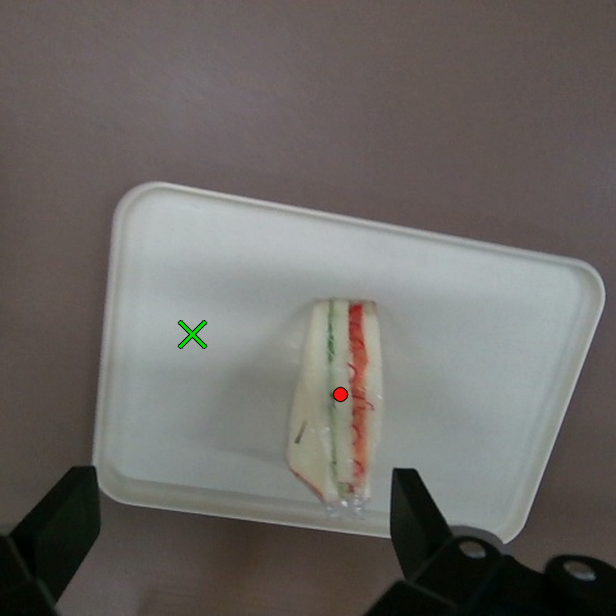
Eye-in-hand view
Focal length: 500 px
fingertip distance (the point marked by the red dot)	19.1 centimetres
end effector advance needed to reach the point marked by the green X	22.9 centimetres
